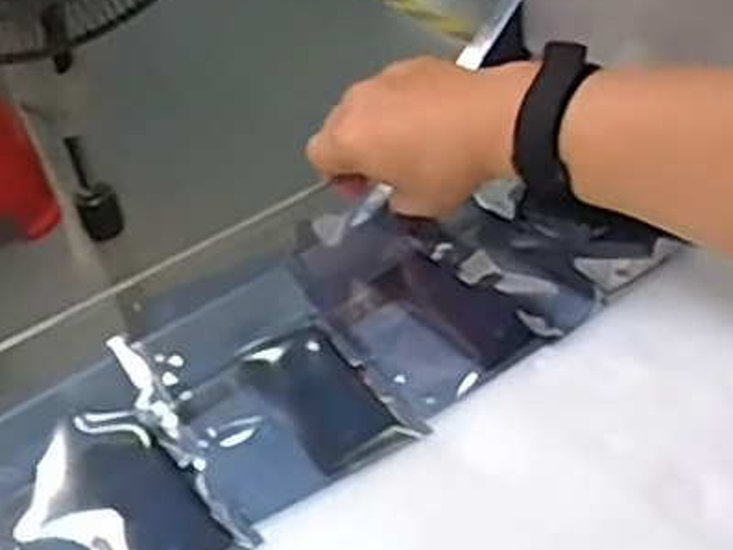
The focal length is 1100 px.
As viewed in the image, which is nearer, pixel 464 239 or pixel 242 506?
pixel 242 506

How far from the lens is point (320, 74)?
2.611 metres

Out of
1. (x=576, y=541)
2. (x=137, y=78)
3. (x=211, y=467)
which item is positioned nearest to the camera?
(x=576, y=541)

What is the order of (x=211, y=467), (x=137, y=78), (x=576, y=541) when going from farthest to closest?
1. (x=137, y=78)
2. (x=211, y=467)
3. (x=576, y=541)

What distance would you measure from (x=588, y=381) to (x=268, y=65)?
7.126ft

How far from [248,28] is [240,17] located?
0.100ft

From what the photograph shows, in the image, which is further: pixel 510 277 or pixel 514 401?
pixel 510 277

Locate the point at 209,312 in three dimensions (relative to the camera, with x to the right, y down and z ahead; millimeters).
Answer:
(-82, 20, 588)

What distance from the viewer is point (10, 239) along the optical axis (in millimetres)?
1972

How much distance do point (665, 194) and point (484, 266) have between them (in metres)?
0.169

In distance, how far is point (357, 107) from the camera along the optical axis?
1.886ft

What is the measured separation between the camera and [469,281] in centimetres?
59.8

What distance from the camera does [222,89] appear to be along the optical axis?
261.0 cm

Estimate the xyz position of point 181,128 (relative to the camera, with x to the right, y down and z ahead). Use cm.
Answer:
(-43.4, -34.6, 260.8)

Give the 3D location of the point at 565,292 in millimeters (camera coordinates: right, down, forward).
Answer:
(105, 9, 577)

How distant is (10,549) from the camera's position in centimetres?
49.0

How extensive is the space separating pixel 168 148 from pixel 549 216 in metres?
2.141

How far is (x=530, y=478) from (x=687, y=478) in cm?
7.0

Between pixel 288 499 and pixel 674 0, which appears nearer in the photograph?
pixel 288 499

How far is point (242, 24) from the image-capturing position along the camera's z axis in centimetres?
257.5

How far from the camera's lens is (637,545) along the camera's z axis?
0.465 meters

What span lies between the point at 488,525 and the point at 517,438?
49 millimetres

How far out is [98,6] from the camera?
3.392 ft
